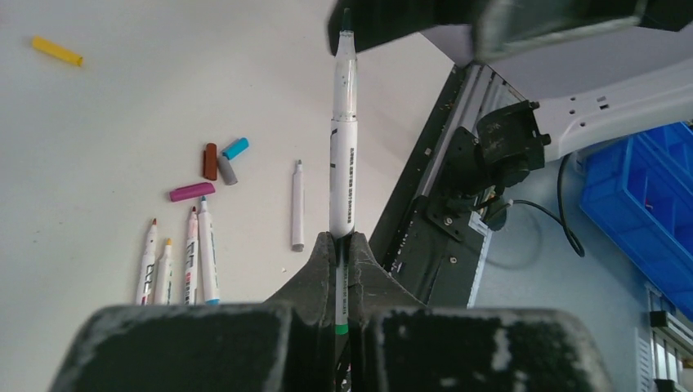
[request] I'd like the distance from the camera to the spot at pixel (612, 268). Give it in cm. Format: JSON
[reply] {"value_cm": 64}
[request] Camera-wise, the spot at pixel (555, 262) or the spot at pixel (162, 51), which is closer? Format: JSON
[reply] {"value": "spot at pixel (162, 51)"}
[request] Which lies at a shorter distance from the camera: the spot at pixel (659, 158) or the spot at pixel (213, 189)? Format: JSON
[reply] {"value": "spot at pixel (213, 189)"}
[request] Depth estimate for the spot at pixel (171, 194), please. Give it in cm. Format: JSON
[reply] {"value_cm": 34}
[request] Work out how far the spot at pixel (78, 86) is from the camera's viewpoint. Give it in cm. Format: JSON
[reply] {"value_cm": 35}
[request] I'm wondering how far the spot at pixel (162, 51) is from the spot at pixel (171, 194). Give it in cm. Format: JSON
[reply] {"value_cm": 18}
